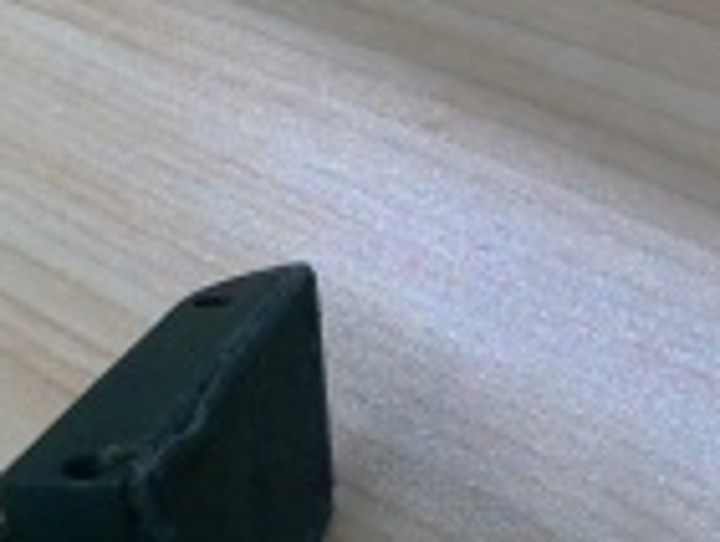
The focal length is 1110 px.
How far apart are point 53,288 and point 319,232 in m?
0.028

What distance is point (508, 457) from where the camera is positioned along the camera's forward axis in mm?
107

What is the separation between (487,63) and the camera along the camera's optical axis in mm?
131

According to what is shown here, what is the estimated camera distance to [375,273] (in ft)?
0.393

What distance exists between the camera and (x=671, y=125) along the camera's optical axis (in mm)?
122

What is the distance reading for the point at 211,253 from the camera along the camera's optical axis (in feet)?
0.409

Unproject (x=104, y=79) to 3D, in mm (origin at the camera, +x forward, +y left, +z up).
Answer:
(139, 28, 22)

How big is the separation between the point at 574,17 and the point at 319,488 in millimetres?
65

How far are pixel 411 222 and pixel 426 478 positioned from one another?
0.029 meters

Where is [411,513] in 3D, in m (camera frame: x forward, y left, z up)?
(0.106, -0.005, -0.023)

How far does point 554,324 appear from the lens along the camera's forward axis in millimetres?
113

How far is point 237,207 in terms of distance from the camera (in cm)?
12.7

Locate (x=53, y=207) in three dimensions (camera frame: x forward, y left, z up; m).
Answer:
(0.131, 0.032, 0.007)

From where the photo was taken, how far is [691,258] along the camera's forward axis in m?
0.113

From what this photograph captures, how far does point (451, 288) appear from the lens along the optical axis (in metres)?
0.117

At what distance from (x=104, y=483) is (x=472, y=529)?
0.045 m

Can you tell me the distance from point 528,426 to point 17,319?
0.054 metres
